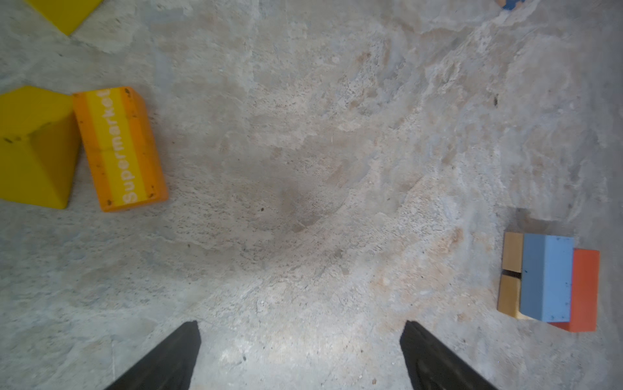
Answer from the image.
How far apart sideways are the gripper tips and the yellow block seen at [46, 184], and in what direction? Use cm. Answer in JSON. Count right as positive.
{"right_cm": -12.5}

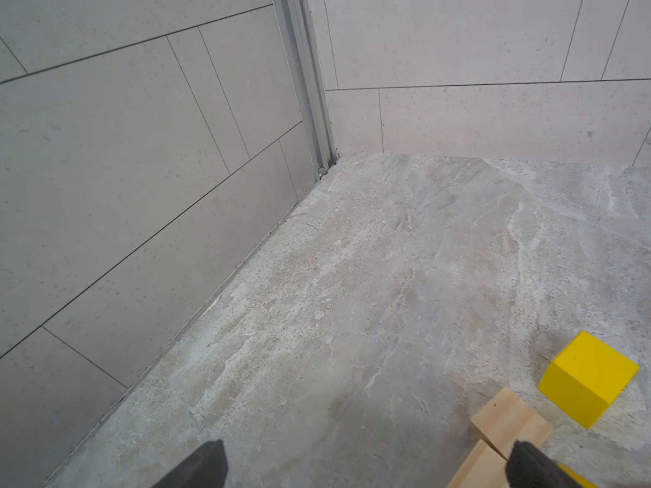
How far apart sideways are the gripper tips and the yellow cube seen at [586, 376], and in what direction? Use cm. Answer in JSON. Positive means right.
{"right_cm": 11.7}

